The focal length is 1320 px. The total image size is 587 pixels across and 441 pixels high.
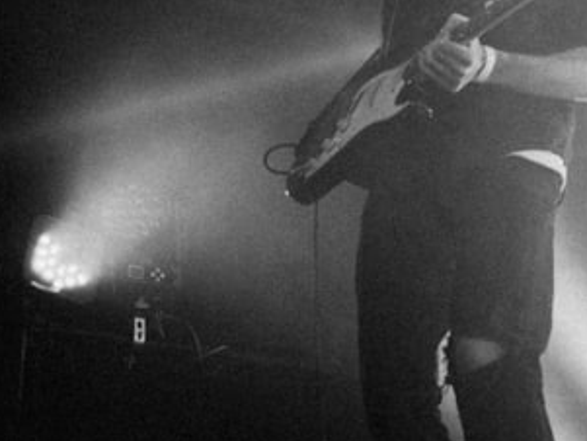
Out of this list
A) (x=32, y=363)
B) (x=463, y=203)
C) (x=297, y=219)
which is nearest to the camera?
(x=463, y=203)

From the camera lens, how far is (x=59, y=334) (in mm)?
5291

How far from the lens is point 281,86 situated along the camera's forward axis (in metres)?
6.41

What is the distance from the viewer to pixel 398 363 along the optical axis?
3.07 metres

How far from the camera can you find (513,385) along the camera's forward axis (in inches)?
118

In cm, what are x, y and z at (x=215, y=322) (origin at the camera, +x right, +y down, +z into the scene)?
(-35, 44, 581)

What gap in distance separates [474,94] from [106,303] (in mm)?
2576

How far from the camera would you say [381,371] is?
10.1 feet

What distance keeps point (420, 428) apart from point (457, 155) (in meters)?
0.65

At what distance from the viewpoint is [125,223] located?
566cm

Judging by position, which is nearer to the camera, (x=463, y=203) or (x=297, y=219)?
(x=463, y=203)

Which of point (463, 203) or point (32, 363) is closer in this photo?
point (463, 203)

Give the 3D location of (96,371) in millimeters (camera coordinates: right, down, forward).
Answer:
(-800, 611, 5343)

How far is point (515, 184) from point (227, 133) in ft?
10.3

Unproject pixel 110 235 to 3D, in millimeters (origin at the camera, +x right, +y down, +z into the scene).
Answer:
(-780, 64, 5580)

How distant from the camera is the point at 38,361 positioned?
204 inches

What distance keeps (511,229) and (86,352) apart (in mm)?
2648

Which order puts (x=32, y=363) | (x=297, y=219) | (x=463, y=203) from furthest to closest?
(x=297, y=219), (x=32, y=363), (x=463, y=203)

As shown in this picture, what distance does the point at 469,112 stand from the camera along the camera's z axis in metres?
3.25

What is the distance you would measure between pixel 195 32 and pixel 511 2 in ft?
10.4

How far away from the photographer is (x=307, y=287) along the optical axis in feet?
20.4

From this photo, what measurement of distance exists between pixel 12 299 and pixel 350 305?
1.74 meters
